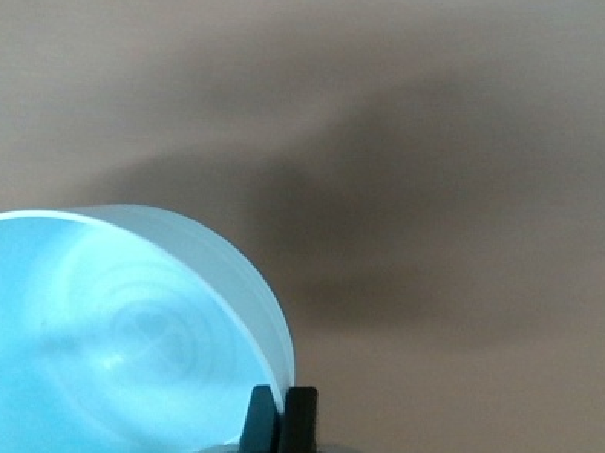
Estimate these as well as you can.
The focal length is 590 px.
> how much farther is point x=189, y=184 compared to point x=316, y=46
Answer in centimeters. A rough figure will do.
4 cm
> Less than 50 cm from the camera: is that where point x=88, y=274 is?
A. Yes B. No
A.
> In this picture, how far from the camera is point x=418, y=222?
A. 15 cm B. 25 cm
B.
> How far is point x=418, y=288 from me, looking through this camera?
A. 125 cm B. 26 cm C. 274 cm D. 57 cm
B.
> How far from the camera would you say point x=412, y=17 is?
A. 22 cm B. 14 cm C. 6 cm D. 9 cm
A.
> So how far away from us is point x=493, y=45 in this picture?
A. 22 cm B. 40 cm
A.
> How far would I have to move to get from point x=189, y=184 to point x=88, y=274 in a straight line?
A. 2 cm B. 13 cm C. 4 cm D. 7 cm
D.
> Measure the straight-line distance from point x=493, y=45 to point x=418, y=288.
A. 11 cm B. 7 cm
A.
